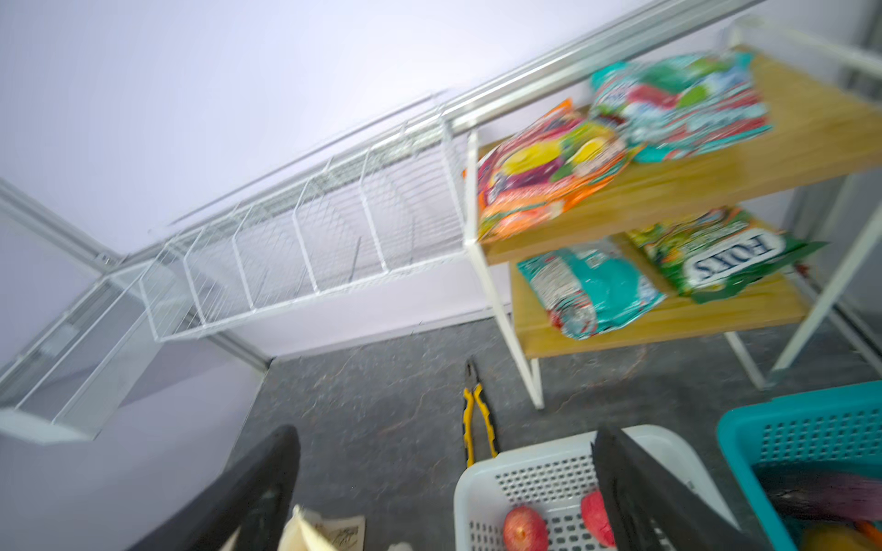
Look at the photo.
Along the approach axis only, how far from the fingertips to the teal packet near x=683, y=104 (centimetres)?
20.2 centimetres

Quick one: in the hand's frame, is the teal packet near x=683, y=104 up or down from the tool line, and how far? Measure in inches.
3.3 inches up

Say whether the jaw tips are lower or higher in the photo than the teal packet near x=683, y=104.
lower

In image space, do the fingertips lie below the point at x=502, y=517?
no

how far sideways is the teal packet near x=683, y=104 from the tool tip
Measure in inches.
7.4 inches right

